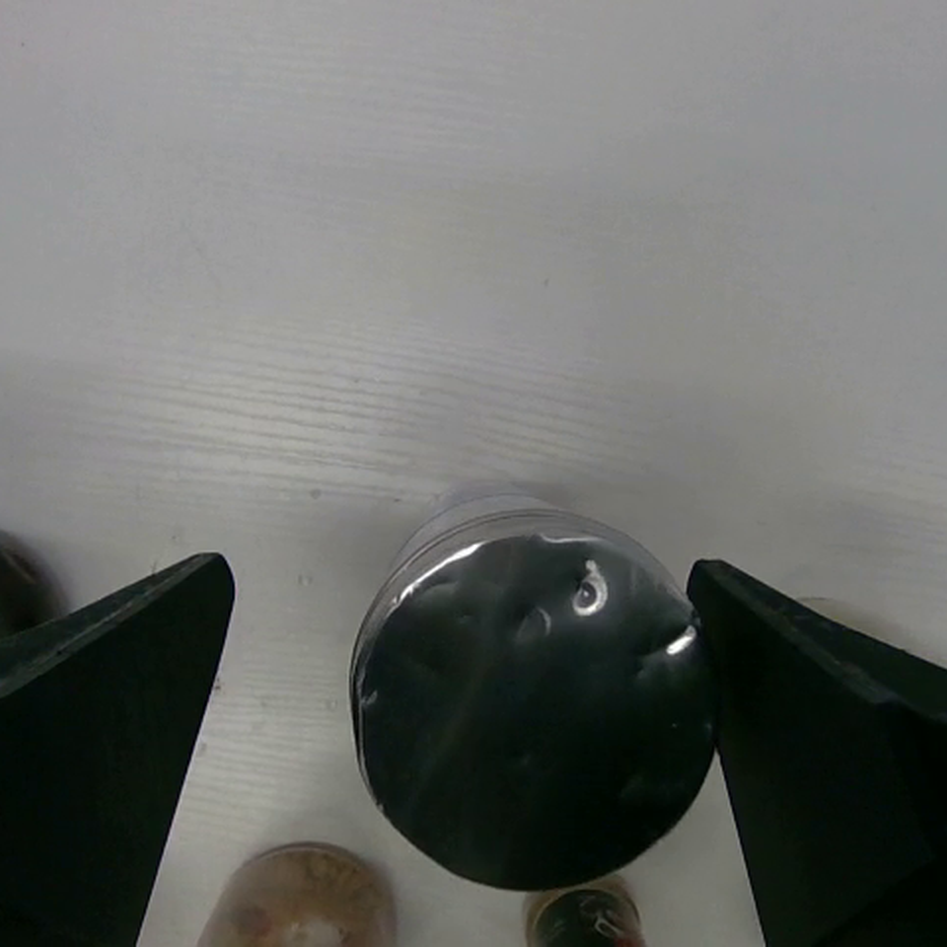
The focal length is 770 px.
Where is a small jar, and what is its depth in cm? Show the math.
Location: (300, 896)
Edge pixels: (223, 894), (391, 894)
Size in the image = 391 - 223 = 168 px
Actual size ≈ 5.6 cm
Distance = focal length * actual size / size in the image = 770 * 5.6 / 168 = 25.7 cm
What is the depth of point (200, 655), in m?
0.14
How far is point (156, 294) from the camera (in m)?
0.25
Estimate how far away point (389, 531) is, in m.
0.26
